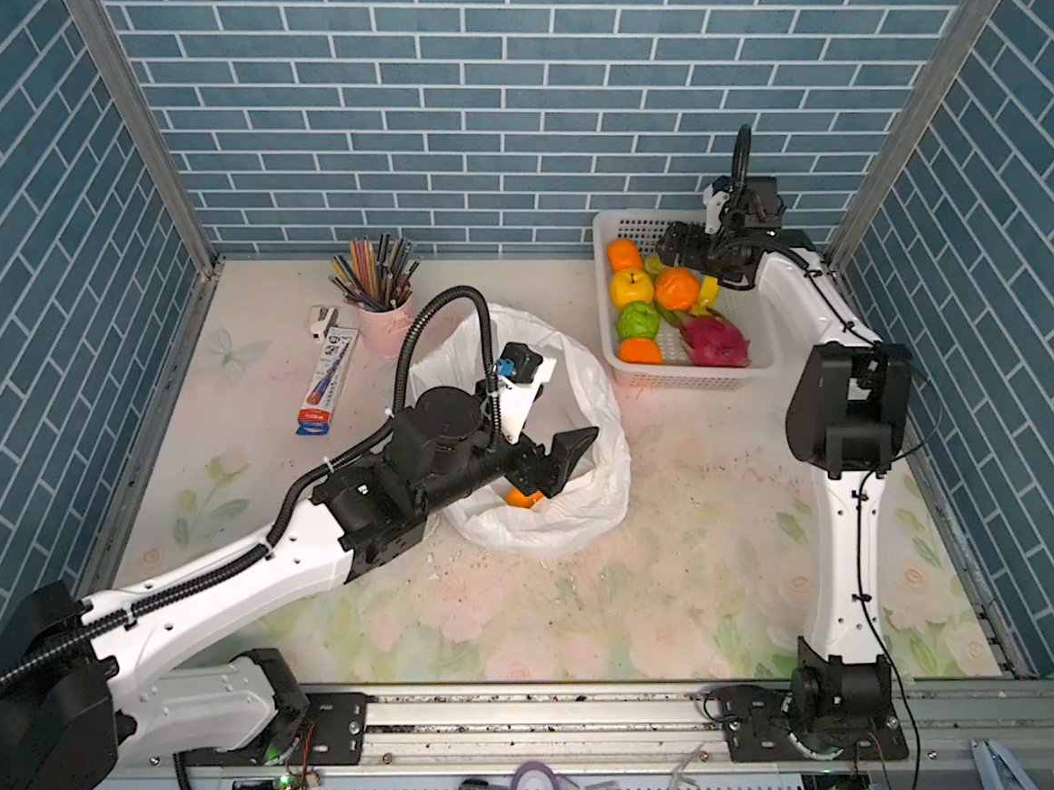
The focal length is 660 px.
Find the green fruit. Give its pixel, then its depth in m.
(639, 319), 1.061 m
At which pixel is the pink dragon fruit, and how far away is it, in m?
(710, 341), 1.022 m
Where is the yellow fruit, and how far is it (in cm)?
(632, 286), 110.3 cm
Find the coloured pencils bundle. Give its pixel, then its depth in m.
(364, 271), 1.030 m
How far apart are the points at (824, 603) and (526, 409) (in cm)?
36.5
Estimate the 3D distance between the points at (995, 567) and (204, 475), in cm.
110.0
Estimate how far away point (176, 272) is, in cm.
118.4
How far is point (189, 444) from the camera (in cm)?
99.5
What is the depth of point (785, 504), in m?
0.93
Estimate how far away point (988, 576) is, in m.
0.91
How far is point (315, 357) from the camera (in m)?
1.08
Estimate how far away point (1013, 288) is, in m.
0.86
